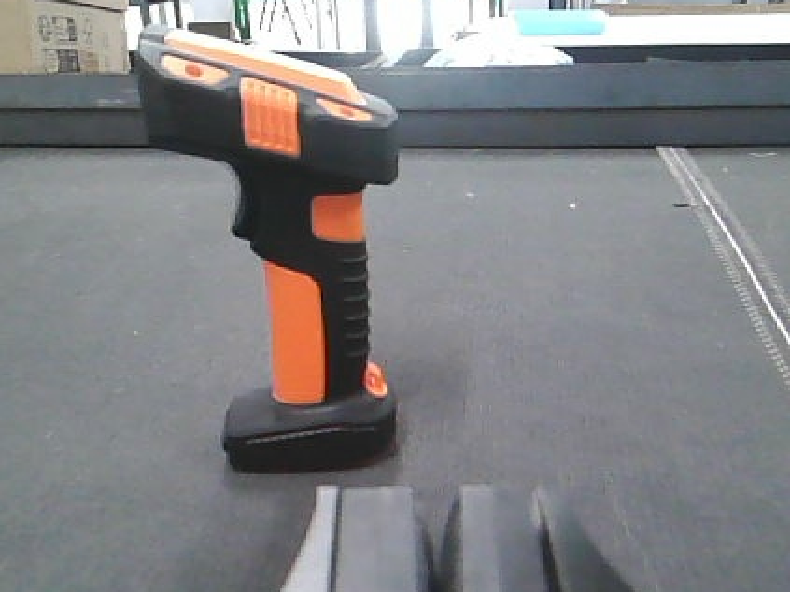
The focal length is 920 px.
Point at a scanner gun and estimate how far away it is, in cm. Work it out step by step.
Position in the image: (294, 239)
Endpoints: (264, 50), (279, 470)
Size in the image = sqrt((279 - 264)**2 + (470 - 50)**2) = 420 px
Actual size ~ 18.1 cm
Distance from the camera = focal length * actual size / size in the image = 920 * 18.1 / 420 = 39.6 cm
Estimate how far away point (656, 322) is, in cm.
55.7
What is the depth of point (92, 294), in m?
0.625
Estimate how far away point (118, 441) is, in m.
0.446
